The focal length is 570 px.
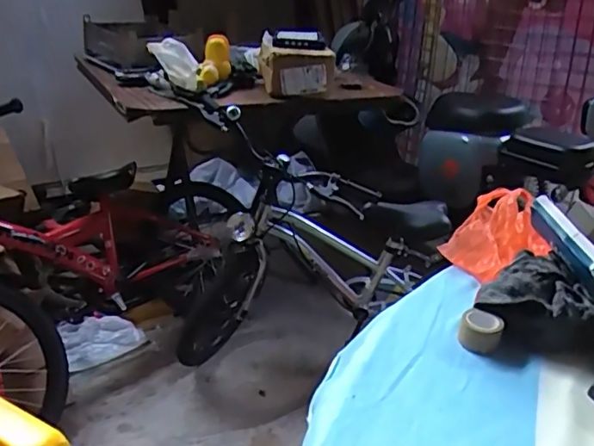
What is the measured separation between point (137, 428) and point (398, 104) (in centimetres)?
174.1

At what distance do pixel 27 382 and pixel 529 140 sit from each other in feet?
5.88

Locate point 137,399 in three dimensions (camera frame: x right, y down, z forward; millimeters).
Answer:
(-464, 511, 1646)

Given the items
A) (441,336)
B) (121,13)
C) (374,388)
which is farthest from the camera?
(121,13)

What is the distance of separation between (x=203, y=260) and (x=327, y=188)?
0.86 m

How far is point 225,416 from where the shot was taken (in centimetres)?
161.0

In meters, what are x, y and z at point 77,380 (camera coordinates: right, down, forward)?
(-0.672, 0.480, 1.733)

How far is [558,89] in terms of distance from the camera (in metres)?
2.65

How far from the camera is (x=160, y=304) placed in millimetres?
2044

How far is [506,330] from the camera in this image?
518 mm

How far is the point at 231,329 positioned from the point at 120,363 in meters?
0.37

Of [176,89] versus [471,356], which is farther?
[176,89]

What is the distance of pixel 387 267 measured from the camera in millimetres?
1627

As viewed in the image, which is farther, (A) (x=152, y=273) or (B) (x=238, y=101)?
(A) (x=152, y=273)

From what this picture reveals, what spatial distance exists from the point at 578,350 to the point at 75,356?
165.4 cm

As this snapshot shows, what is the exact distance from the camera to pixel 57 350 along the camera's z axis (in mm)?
1604

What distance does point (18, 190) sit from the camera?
2.29 metres

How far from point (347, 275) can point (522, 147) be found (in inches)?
34.08

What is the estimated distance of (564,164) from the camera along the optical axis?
180.4 cm

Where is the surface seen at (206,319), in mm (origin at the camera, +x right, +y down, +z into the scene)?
(-269, 284, 1679)

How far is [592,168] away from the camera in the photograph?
1784 mm

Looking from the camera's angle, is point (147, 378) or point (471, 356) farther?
point (147, 378)

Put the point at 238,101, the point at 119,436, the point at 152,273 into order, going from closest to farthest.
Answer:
the point at 119,436
the point at 238,101
the point at 152,273
